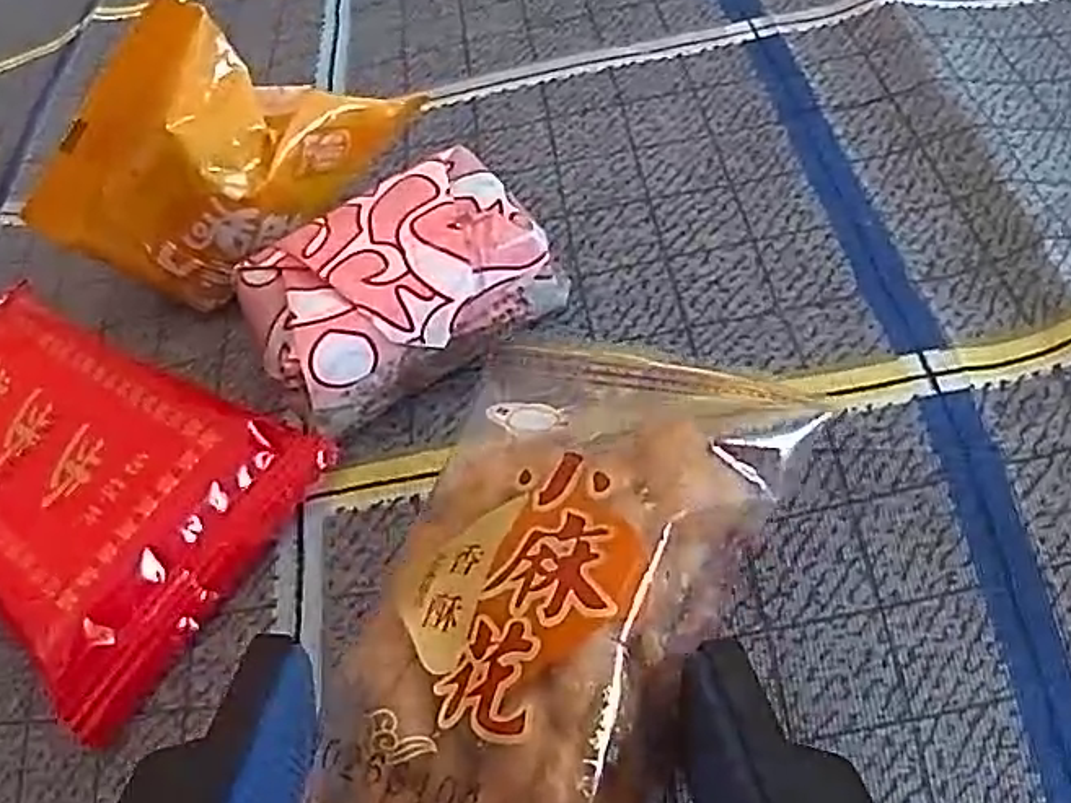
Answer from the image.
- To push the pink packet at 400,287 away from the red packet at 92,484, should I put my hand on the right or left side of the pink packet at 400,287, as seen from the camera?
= left
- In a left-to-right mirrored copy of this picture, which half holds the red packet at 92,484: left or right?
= right
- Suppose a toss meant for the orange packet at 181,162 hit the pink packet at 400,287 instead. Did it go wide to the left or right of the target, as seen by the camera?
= right
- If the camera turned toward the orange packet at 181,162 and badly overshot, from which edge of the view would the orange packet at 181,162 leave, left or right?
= right
